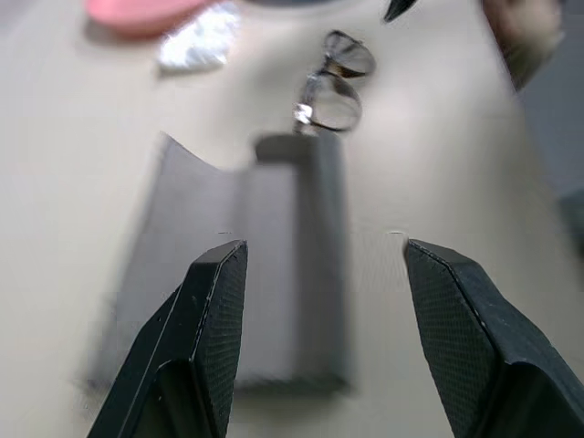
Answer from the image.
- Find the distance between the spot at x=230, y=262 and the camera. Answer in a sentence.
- Its depth is about 86 mm.
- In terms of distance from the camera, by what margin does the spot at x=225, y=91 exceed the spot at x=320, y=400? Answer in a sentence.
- It's 161 mm farther away.
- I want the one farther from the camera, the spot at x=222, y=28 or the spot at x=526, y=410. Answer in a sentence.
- My answer is the spot at x=222, y=28.
